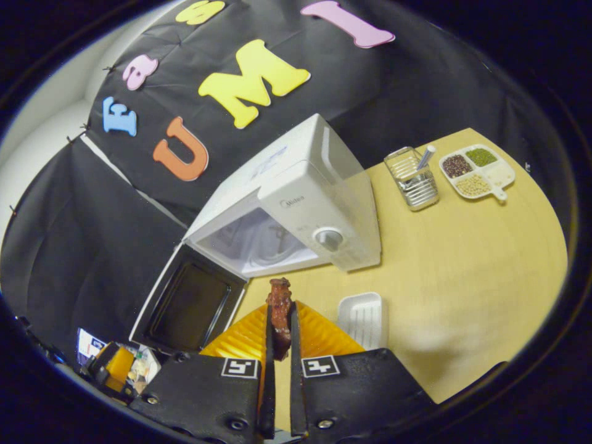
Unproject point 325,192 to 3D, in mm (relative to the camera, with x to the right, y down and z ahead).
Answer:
(37, -41, 240)

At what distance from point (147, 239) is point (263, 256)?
3.179 ft

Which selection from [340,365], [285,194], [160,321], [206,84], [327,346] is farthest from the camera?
[206,84]

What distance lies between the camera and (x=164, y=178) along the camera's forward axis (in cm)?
87.3

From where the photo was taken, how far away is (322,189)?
23.6cm

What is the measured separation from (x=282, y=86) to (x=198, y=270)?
0.70 m

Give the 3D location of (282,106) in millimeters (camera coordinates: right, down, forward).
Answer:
(-34, -460, 581)

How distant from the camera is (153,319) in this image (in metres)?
0.31

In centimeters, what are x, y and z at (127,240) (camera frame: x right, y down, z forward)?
(-105.6, 12.8, 90.2)

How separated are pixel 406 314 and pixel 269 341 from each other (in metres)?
0.28

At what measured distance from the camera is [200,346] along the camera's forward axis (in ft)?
1.21

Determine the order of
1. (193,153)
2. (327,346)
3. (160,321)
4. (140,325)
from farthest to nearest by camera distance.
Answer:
(193,153), (160,321), (140,325), (327,346)

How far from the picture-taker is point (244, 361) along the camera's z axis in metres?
0.06

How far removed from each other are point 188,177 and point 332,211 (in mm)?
864

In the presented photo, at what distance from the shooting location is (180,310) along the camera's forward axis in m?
0.37

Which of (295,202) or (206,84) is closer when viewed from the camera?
(295,202)

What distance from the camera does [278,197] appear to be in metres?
0.25

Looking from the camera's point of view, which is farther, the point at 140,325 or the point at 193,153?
the point at 193,153

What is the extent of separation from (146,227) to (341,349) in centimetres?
134.0

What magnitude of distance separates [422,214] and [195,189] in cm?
96.8

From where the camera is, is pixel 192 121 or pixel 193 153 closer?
pixel 192 121

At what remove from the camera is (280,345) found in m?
0.10

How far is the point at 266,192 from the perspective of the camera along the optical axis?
0.820ft
